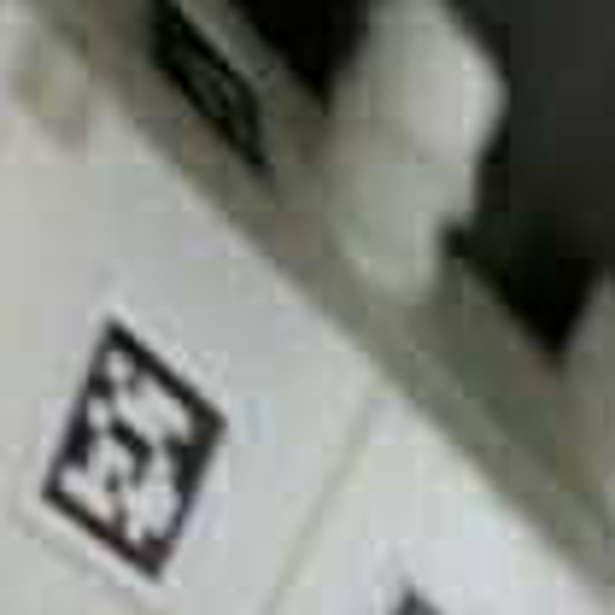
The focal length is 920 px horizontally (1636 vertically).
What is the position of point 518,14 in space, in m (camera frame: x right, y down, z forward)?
(0.041, -0.032, 0.181)

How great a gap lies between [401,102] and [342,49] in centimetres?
3.8

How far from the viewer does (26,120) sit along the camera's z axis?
11.5 centimetres

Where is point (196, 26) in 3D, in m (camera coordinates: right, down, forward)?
(-0.018, -0.026, 0.153)

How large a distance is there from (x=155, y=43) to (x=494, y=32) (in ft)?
0.245

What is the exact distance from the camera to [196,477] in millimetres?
133

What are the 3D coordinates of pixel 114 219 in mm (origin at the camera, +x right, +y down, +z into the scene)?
(-25, -6, 120)

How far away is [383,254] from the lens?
0.479ft

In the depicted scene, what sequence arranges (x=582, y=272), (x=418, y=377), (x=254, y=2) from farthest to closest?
(x=582, y=272)
(x=254, y=2)
(x=418, y=377)

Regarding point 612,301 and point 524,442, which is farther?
point 612,301

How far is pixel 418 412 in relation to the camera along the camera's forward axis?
0.135 metres

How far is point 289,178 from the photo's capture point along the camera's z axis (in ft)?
0.479

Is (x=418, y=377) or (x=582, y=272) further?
(x=582, y=272)

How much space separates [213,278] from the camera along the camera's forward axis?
0.407 feet

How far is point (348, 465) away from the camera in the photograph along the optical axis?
135 mm

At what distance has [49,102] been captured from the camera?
0.115 meters

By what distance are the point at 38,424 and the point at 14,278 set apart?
13mm

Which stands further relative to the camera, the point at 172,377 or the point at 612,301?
the point at 612,301

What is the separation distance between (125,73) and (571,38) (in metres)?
0.098

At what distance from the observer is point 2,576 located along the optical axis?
0.437 ft

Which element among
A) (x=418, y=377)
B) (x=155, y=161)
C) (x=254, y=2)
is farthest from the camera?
(x=254, y=2)

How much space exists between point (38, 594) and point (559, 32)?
115mm

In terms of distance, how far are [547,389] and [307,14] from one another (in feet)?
0.208
